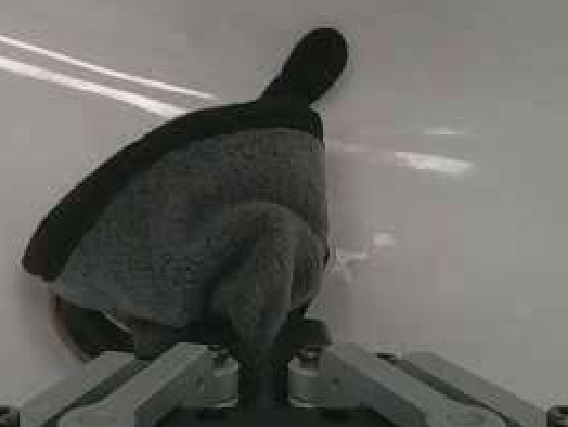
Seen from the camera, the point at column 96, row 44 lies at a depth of twenty-six centimetres.
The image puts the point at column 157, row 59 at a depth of twenty-six centimetres.
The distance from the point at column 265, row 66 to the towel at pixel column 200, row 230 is eight centimetres.
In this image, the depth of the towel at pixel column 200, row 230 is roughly nineteen centimetres.
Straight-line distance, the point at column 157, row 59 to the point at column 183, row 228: nine centimetres.
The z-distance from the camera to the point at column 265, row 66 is twenty-six centimetres.
